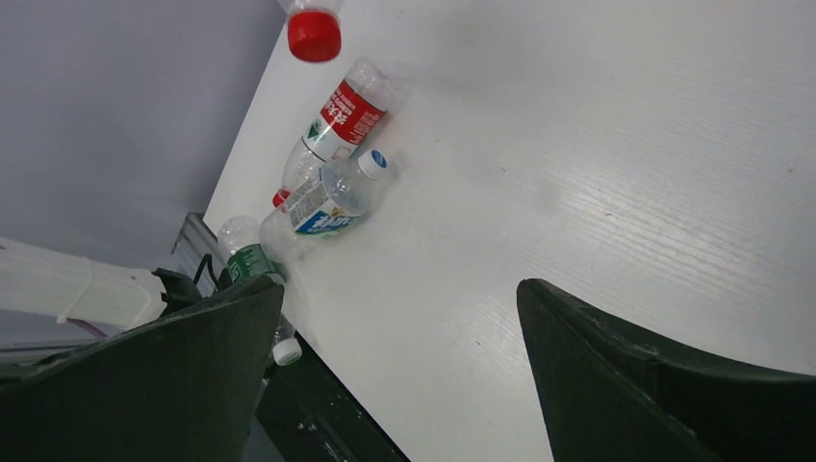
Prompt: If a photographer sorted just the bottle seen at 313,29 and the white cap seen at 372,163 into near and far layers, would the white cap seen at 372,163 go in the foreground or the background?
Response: The background

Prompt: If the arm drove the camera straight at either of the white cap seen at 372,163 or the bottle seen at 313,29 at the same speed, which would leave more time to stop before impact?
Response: The white cap

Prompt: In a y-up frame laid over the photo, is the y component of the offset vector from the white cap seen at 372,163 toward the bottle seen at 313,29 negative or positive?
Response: Positive

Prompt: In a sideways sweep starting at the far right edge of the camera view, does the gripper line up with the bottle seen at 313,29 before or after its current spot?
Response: After

